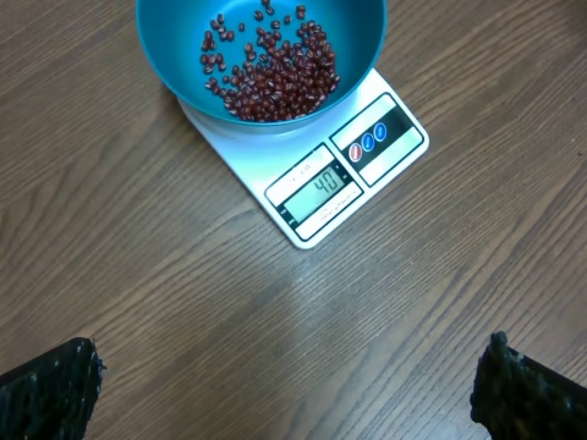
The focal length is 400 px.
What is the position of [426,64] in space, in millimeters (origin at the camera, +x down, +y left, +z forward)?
(-148, -126, 375)

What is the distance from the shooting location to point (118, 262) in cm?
33.8

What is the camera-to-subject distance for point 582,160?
36.8 cm

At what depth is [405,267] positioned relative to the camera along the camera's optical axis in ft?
1.140

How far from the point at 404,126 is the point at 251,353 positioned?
0.235 meters

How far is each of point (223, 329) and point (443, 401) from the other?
19.6cm

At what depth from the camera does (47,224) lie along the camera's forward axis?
1.117 ft

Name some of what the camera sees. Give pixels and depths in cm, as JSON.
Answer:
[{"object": "display", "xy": [314, 185], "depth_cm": 33.5}]

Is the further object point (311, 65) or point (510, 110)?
point (510, 110)

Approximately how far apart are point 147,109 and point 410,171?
0.802 feet

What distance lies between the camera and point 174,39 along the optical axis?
0.300 meters

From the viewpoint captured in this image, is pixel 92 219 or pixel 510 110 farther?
pixel 510 110

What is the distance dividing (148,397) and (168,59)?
0.266 metres

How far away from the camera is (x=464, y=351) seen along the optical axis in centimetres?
33.9

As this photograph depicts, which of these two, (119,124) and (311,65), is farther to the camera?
(119,124)

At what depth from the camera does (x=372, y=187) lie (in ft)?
1.119

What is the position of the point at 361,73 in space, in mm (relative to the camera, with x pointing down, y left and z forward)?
(-102, -48, 277)

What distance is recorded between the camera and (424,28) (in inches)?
14.95
